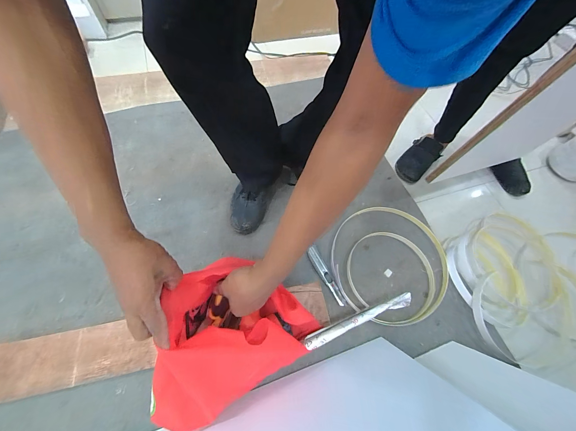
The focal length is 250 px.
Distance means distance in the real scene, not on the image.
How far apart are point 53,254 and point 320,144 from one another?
81.7cm

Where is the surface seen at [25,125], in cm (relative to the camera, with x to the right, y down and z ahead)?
(-24.6, -8.5, 23.0)

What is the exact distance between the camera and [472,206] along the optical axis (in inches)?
36.67

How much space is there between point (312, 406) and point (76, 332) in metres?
0.589

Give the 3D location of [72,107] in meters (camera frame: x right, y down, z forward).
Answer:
(-0.211, -0.106, 0.240)

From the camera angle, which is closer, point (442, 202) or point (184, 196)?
point (184, 196)

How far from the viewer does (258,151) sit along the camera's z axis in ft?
2.092

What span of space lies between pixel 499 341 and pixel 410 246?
30.2cm

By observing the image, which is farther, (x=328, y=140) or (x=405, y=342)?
(x=405, y=342)

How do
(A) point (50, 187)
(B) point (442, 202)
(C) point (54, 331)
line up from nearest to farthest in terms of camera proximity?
(C) point (54, 331) → (A) point (50, 187) → (B) point (442, 202)

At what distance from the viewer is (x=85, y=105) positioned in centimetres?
25.0

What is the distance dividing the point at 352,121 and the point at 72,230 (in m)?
0.850

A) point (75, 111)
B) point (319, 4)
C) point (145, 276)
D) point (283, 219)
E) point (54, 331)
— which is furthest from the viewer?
point (319, 4)

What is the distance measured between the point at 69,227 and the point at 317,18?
1507 millimetres

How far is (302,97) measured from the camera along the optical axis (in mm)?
993

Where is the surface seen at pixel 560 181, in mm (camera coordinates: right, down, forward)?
(1114, -140, 1003)

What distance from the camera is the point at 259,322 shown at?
17.80 inches

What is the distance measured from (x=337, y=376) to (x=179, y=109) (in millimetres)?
1035

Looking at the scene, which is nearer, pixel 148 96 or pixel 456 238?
pixel 456 238

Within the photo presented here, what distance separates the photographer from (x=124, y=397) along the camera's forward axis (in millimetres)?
544

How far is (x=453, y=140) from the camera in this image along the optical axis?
937 mm

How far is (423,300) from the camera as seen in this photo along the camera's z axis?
683mm

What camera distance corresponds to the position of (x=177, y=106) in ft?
3.122
